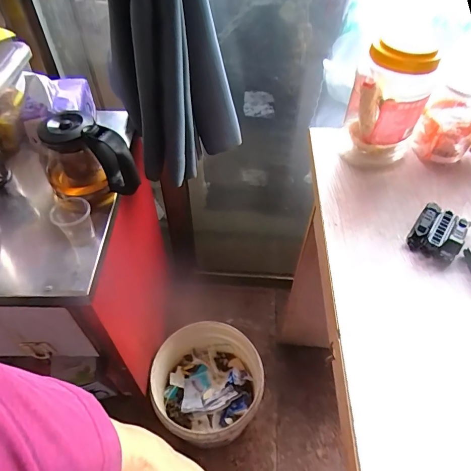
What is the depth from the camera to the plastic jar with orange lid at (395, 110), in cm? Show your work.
Edges: (401, 44), (371, 167)
Physical span across the line of sight ≈ 17.3 cm
Span in the image = √((401 - 371)² + (167 - 44)²) = 127 px
Focal length ≈ 370 px
Distance from the camera = focal length × physical span / span in the image = 370 × 17.3 / 127 = 50.4 cm
